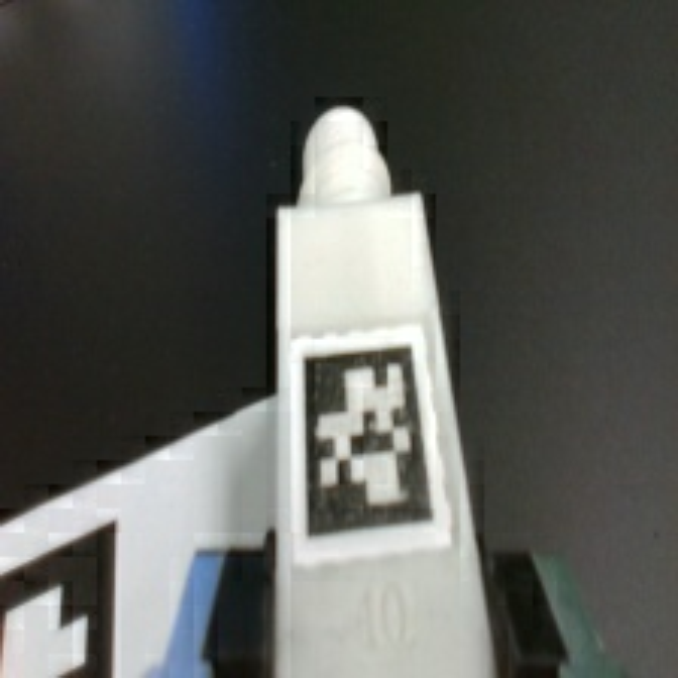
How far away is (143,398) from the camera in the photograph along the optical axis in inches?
4.98

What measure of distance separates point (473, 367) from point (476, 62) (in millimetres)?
82

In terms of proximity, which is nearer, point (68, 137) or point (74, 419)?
point (74, 419)

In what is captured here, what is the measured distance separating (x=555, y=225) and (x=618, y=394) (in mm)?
36

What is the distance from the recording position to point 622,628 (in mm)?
95

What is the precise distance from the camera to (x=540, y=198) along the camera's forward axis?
14.5cm

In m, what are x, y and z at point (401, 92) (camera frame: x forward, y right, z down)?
(0.172, 0.021, -0.049)

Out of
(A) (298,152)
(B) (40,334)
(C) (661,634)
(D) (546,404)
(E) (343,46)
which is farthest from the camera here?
(E) (343,46)

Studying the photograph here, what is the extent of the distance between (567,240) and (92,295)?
0.14m

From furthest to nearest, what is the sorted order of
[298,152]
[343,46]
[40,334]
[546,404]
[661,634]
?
[343,46] > [298,152] > [40,334] > [546,404] > [661,634]

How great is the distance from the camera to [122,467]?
0.12m

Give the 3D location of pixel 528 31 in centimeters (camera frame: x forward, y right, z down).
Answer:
(18.1, 6.9, -6.4)

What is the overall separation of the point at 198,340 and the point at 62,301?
45 millimetres

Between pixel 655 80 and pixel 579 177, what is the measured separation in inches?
1.71

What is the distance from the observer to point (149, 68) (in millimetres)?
192

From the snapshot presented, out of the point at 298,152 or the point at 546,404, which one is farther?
the point at 298,152

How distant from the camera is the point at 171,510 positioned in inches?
4.44

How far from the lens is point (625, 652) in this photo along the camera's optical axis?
0.09 meters

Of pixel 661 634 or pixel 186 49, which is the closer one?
pixel 661 634

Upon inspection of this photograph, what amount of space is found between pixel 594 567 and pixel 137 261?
0.13 m

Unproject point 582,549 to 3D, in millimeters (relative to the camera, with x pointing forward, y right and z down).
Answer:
(102, 51, 26)

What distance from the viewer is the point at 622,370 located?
0.12m

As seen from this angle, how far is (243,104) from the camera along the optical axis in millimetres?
177
